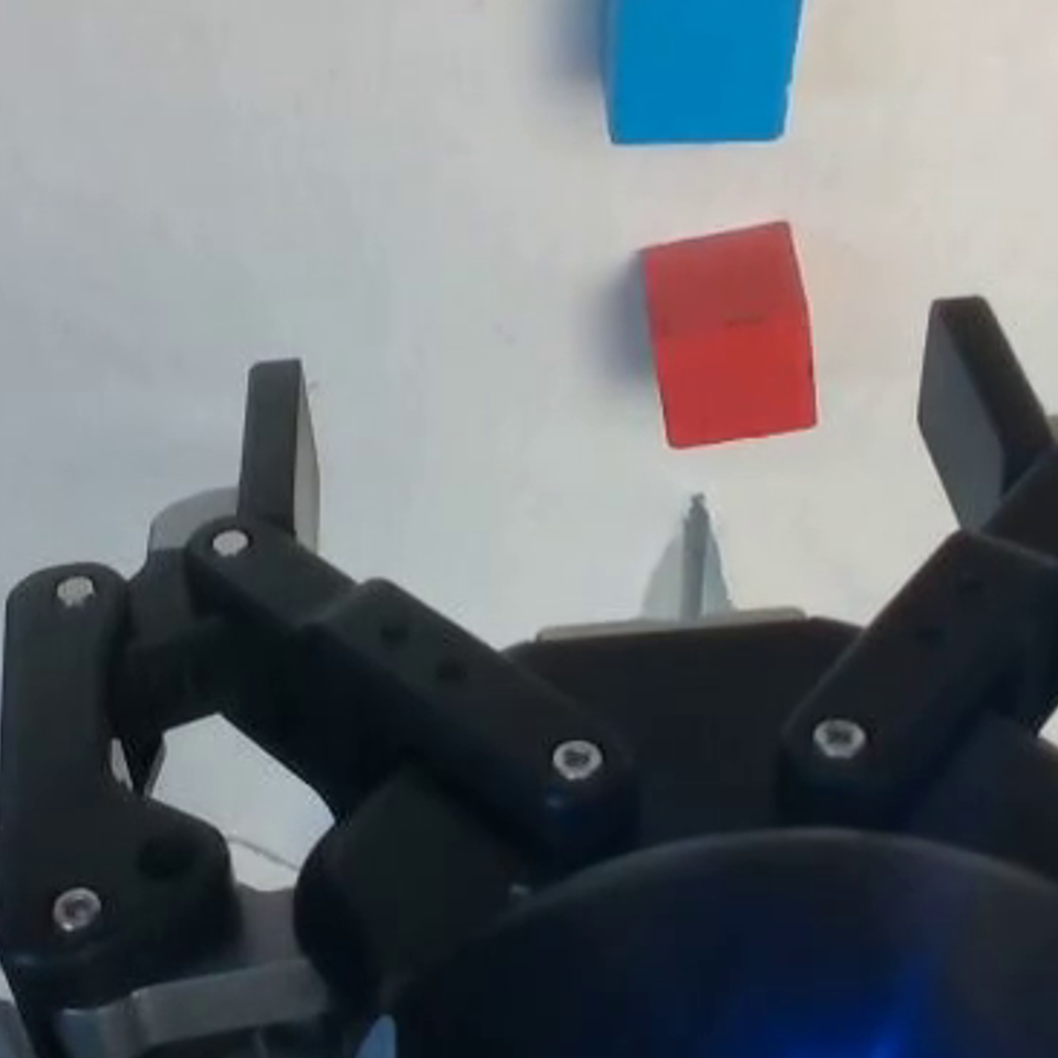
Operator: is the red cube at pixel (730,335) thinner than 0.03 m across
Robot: No.
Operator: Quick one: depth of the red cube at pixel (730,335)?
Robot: Roughly 0.548 m.
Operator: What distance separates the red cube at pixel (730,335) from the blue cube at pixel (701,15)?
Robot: Roughly 0.110 m.
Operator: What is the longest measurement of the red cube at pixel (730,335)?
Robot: Roughly 0.067 m.
